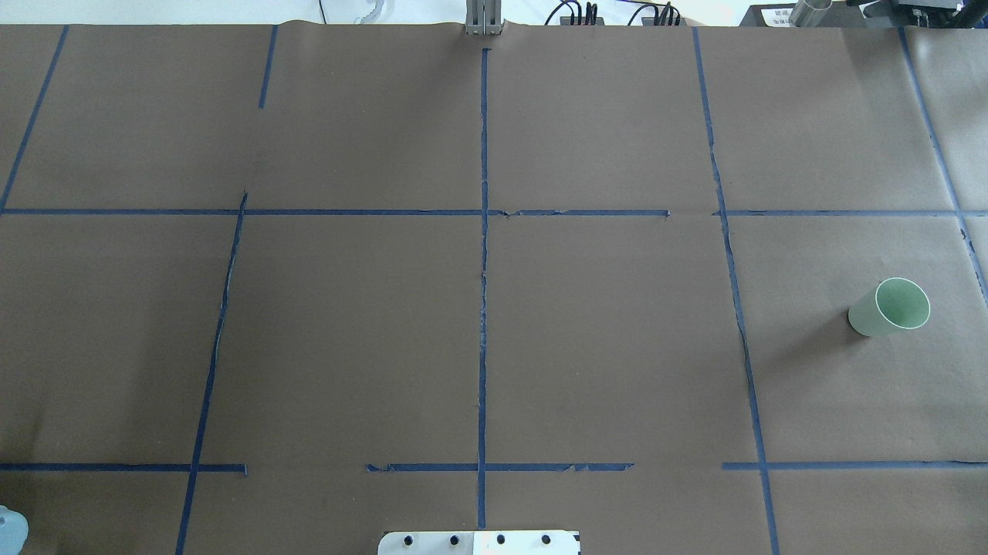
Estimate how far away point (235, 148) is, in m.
0.933
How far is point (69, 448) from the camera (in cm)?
75.9
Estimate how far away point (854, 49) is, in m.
1.026
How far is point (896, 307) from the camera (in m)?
0.805
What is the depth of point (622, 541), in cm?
72.3
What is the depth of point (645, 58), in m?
1.019
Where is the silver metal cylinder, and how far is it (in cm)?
(806, 13), 107.6 cm
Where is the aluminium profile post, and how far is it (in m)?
(483, 17), 0.994 m
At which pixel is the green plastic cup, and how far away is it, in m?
(900, 303), 0.800 m
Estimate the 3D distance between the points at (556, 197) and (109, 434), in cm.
75.9
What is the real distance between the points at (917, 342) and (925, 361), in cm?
2.9
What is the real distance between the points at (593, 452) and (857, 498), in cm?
36.8
